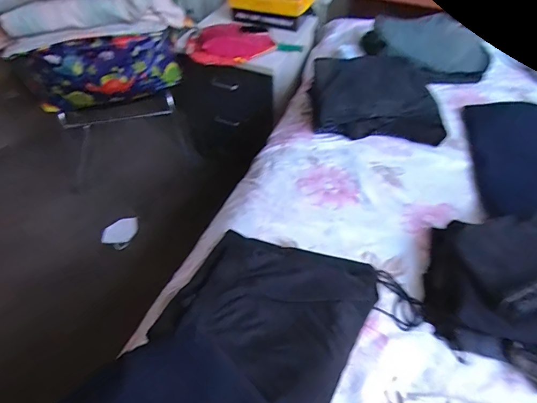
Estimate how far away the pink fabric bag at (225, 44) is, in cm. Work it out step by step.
Edge pixels: (185, 51), (274, 41)
Real span ≈ 32.7 cm
Span in pixels = √((274 - 185)² + (51 - 41)²) = 90 px
Focal length ≈ 370 px
Distance from the camera = focal length · real span / span in pixels = 370 · 32.7 / 90 = 134.4 cm
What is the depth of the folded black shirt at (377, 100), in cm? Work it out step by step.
Edge pixels: (308, 94), (436, 103)
Real span ≈ 38.6 cm
Span in pixels = √((436 - 308)² + (103 - 94)²) = 128 px
Distance from the camera = focal length · real span / span in pixels = 370 · 38.6 / 128 = 111.6 cm
